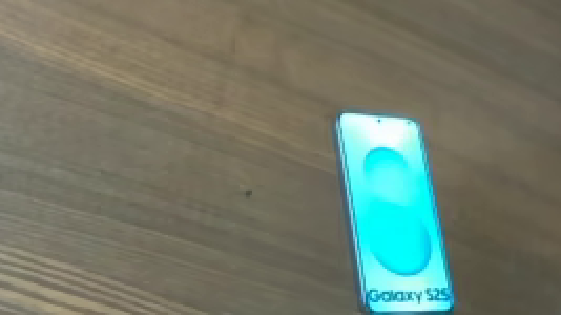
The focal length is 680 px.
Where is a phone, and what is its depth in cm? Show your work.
Pixel: (383, 154)
Opposite edges: (378, 117), (409, 314)
Span in the image = √((409 − 378)² + (314 − 117)²) = 199 px
True span ≈ 14.3 cm
Depth = focal length × true span / span in the image = 680 × 14.3 / 199 = 48.9 cm
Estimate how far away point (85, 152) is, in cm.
40.2
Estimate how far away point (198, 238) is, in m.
0.41
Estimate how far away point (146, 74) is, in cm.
43.6
